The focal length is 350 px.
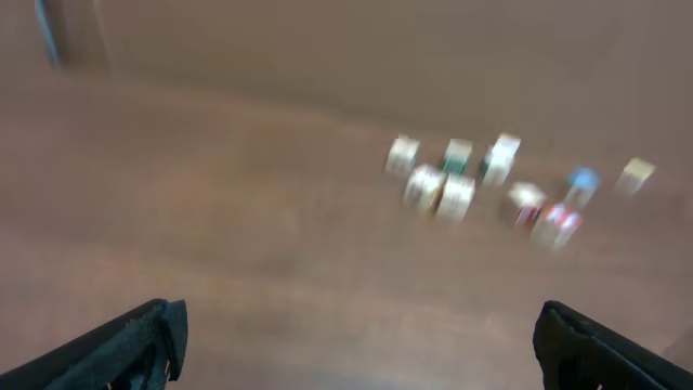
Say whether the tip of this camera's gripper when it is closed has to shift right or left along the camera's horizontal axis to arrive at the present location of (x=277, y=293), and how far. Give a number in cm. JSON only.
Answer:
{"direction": "left", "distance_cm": 5.5}

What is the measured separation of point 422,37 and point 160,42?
40.7 cm

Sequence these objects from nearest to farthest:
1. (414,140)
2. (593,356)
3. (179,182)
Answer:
(593,356) → (179,182) → (414,140)

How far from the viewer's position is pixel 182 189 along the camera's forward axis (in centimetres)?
36.7

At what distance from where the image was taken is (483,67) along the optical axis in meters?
0.534

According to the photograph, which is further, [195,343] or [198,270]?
[198,270]

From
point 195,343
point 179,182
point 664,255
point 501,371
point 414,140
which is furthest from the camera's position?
point 414,140

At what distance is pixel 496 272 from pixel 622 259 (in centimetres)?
17.2

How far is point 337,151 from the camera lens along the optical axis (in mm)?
491

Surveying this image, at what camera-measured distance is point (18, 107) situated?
44.9 cm

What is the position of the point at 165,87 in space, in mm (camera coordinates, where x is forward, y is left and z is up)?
(578, 303, 181)

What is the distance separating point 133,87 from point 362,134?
37.4 cm

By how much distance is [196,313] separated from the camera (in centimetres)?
25.3

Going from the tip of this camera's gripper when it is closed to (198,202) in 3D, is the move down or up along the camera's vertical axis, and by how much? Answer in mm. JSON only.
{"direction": "up", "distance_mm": 28}

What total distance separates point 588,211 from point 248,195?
43.8 cm

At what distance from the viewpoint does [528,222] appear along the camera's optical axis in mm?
411

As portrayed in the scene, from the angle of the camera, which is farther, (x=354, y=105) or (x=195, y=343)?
(x=354, y=105)

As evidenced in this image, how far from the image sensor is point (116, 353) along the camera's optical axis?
0.243 ft

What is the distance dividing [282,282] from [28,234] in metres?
0.211

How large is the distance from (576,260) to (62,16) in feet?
2.582

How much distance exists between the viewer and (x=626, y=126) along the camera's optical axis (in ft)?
1.871

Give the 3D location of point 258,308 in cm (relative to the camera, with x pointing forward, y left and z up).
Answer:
(26.5, 6.8, -8.4)

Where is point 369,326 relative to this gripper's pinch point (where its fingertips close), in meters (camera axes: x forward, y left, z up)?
(0.173, -0.017, -0.065)

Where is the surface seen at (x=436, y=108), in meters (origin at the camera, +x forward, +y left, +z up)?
(0.578, -0.146, 0.144)

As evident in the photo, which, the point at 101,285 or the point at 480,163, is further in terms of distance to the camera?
the point at 480,163

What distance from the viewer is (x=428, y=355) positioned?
0.837 ft

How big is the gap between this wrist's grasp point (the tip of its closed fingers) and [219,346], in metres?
0.178
